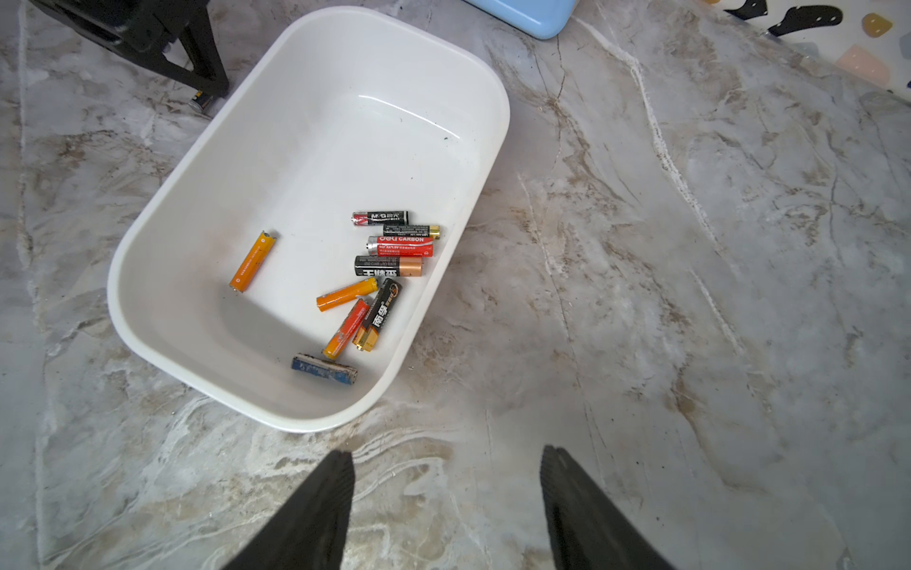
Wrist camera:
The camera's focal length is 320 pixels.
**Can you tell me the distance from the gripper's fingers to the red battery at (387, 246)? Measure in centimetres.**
16.7 cm

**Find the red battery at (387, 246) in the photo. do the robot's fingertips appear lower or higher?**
lower

